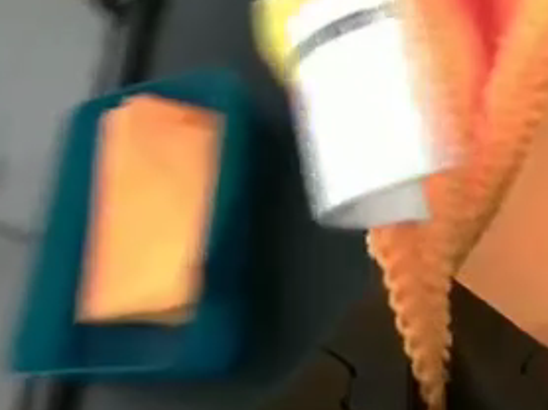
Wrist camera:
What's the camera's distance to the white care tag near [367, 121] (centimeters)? 8.3 cm.
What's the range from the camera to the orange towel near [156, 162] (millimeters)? 534 mm.
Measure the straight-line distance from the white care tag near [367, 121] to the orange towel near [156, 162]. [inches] 18.9 in.
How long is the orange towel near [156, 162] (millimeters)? 188 mm.
